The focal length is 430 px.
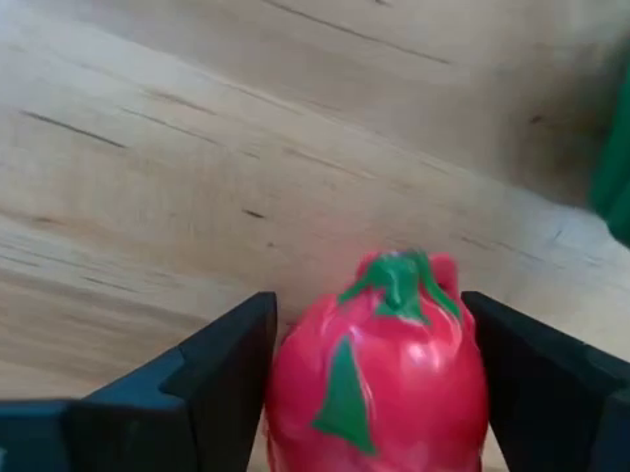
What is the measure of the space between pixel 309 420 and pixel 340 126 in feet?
0.188

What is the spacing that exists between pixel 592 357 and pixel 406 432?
34 millimetres

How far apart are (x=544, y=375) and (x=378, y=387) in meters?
0.028

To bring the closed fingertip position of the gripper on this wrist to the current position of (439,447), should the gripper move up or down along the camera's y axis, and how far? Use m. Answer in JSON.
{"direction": "down", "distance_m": 0.018}

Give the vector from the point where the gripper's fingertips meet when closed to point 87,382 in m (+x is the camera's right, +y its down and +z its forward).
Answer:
(-0.073, 0.018, 0.002)

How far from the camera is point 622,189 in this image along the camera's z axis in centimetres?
8.4

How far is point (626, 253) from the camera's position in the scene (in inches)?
4.10

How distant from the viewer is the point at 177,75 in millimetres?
82

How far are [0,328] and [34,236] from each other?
0.089 feet

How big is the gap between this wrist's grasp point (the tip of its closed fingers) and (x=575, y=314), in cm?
5.5

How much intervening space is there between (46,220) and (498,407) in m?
0.102

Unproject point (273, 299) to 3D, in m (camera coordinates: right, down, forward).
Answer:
(-0.010, 0.015, 0.102)

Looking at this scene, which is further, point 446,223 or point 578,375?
point 446,223

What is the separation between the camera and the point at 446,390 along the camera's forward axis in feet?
0.242

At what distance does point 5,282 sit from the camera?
98 mm

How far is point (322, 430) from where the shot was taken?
7.6 cm

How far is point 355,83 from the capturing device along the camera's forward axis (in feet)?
0.277

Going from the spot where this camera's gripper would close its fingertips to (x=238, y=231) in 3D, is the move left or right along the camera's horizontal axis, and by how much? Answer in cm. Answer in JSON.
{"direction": "left", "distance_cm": 3.2}

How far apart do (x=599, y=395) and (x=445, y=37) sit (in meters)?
0.067

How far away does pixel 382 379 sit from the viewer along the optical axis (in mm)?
73

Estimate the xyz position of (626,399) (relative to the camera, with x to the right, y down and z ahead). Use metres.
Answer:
(0.043, 0.022, 0.056)

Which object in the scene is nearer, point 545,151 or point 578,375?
point 578,375

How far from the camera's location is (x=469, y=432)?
76mm

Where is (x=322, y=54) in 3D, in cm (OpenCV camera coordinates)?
(0.1, -3.5, 8.2)

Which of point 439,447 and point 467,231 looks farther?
point 467,231
